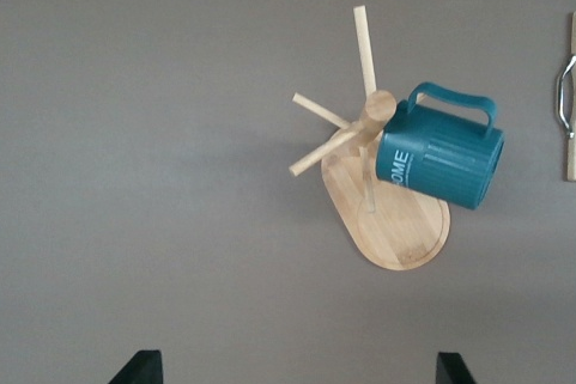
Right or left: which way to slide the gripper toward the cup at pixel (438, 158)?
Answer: Right.
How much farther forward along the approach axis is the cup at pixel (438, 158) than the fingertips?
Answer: 0.242 meters.
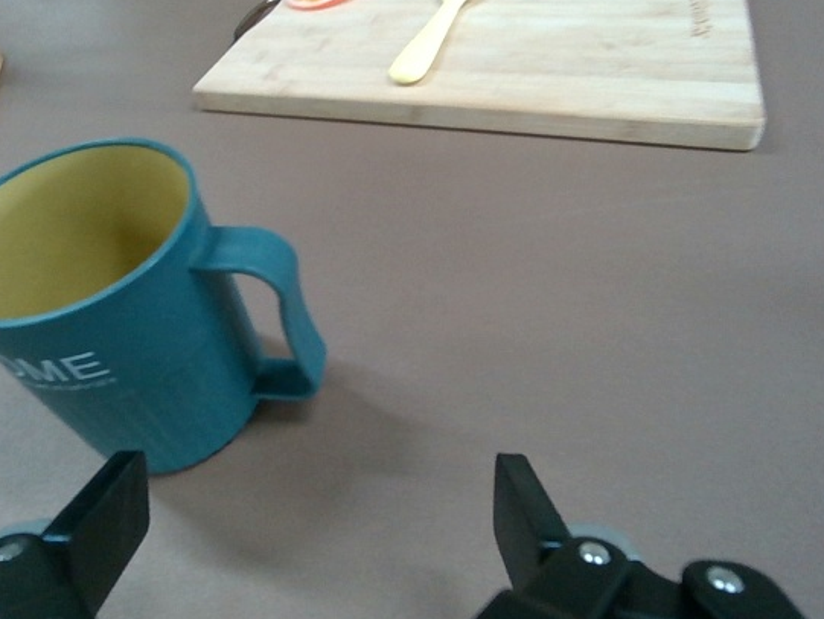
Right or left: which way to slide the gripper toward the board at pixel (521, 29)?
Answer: Right.
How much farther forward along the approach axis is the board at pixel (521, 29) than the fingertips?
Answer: 0.232 meters.
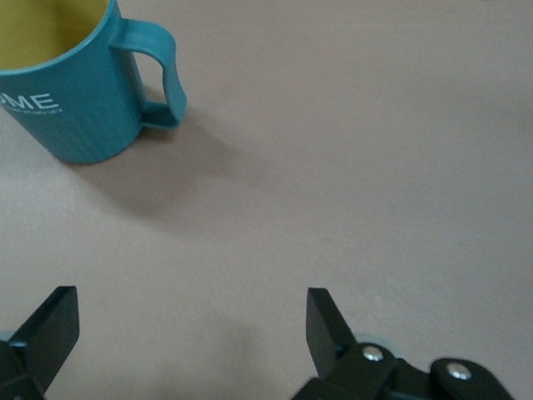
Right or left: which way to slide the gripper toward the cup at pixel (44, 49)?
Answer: Left.
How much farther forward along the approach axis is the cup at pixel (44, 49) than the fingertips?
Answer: 0.087 meters.
